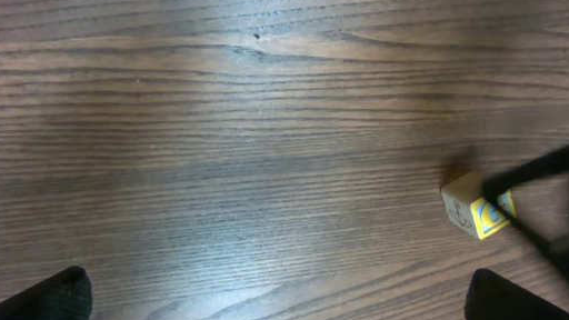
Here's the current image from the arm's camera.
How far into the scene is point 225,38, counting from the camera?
19.7 cm
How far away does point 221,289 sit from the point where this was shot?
23.9 cm
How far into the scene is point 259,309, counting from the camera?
25.0 cm
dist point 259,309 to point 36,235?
14.7 cm
